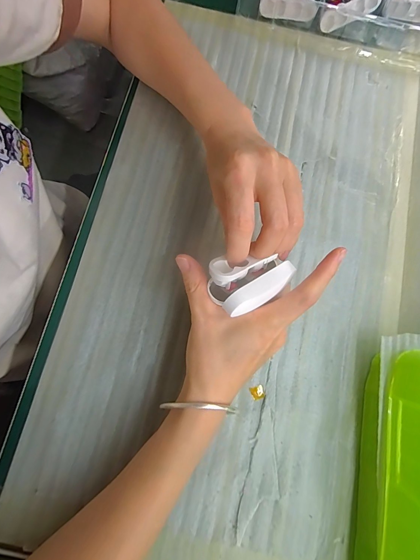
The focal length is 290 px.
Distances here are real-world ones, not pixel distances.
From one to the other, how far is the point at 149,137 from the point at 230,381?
24.9 centimetres

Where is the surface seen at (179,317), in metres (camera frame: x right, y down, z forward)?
(-0.027, 0.033, 0.268)

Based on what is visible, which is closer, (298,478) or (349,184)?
(298,478)

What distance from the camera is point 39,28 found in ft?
0.666

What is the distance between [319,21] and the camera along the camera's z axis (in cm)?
29.9

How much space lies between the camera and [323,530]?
0.246m

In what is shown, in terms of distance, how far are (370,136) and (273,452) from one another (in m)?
0.326

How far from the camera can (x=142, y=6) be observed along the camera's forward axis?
245 mm

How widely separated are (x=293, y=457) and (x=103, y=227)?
0.886 ft

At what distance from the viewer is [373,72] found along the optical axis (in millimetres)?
301

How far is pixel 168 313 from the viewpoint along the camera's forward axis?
0.881 feet

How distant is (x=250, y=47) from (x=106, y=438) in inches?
16.56

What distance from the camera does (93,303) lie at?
10.40 inches

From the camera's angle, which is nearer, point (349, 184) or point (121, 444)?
point (121, 444)

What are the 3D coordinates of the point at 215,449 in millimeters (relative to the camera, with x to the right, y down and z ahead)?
(5, 141, 256)

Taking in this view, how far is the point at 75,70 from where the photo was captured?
931 millimetres

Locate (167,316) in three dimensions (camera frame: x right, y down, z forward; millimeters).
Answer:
(-38, 32, 268)

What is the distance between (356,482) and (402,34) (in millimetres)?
467

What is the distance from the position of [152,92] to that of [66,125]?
1002 mm

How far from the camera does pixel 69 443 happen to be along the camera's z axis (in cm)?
25.7
